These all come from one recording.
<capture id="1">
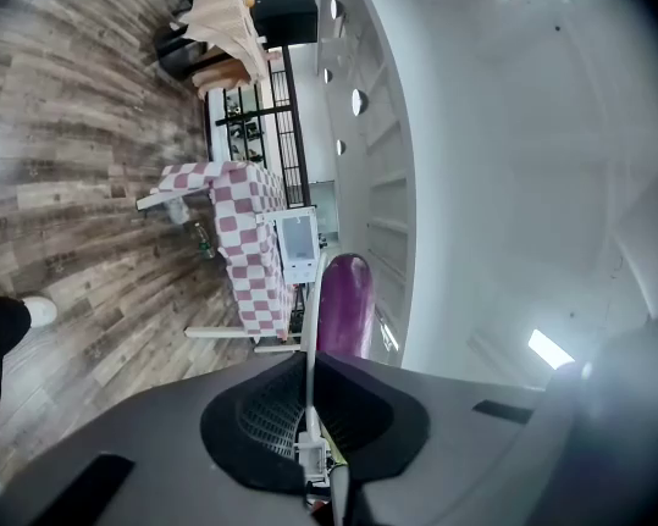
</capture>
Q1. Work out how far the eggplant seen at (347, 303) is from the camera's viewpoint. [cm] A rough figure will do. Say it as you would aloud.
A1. Fourteen centimetres

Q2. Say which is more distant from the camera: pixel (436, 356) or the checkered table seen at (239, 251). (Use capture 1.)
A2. Pixel (436, 356)

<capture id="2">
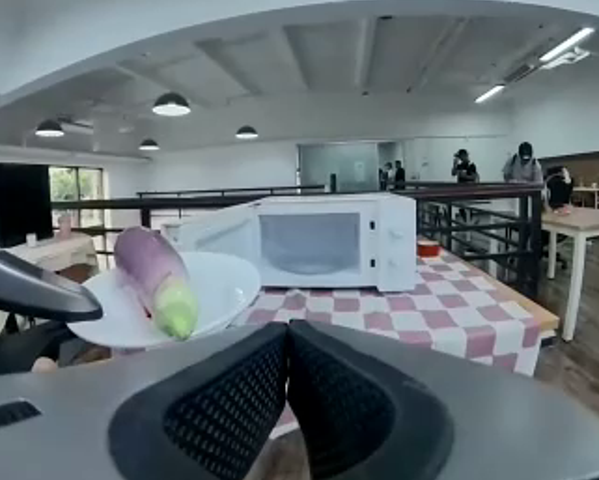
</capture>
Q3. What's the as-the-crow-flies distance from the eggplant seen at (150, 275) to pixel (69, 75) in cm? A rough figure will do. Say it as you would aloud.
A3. Two hundred ninety-three centimetres

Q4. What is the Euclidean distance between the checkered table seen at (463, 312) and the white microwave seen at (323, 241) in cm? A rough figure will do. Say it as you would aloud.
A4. Forty-one centimetres

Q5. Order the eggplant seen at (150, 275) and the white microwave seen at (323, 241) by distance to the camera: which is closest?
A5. The eggplant

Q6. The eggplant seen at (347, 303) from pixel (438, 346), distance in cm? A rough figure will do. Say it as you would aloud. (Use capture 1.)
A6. Three hundred forty-one centimetres

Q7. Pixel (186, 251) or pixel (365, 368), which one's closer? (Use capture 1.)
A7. Pixel (365, 368)

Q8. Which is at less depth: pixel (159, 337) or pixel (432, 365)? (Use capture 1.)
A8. Pixel (159, 337)

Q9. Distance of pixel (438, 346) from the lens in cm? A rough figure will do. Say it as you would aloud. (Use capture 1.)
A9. Two hundred seventy centimetres

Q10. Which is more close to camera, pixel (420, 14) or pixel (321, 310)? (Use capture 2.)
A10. Pixel (321, 310)

